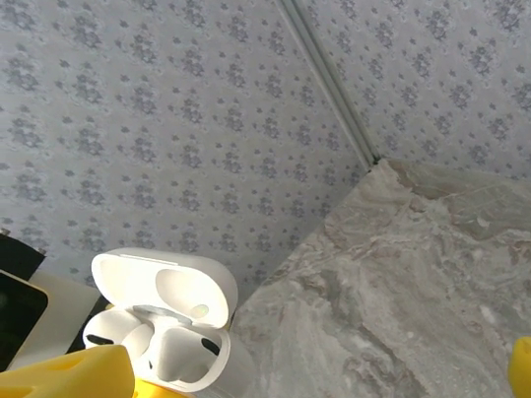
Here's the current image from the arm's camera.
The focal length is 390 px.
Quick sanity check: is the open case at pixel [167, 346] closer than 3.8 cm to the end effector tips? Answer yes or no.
no

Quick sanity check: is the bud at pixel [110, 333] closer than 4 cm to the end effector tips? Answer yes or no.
no

